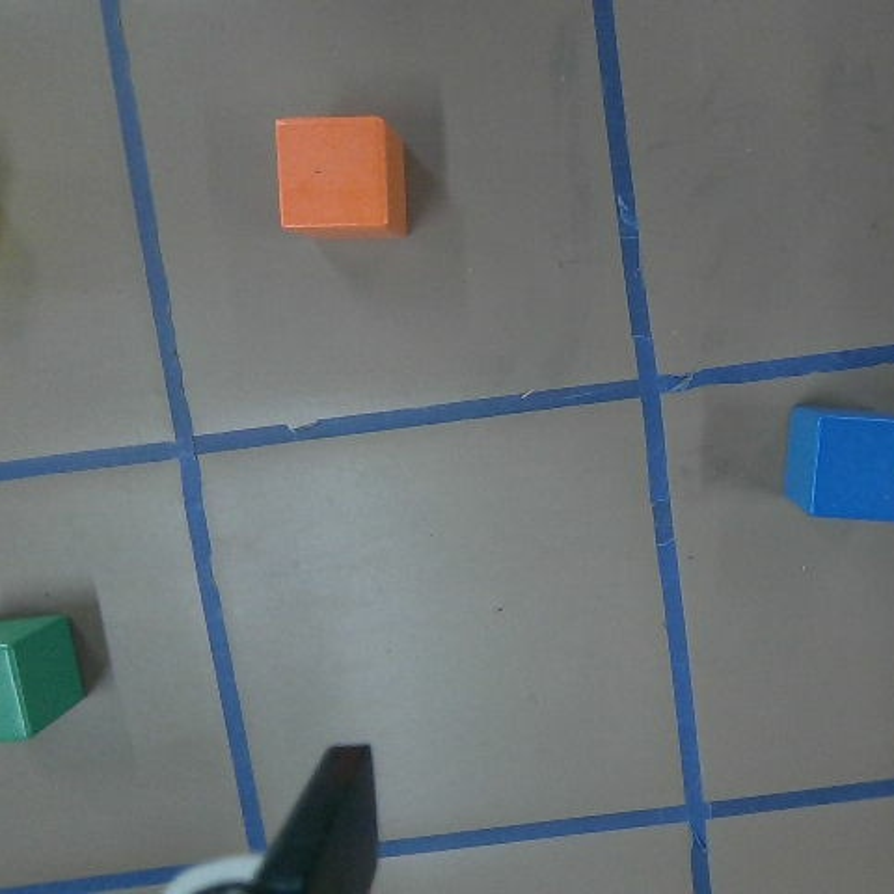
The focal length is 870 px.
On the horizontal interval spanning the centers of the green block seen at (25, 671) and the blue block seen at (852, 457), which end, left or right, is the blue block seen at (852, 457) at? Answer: right
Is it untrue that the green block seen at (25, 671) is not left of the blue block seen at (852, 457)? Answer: yes
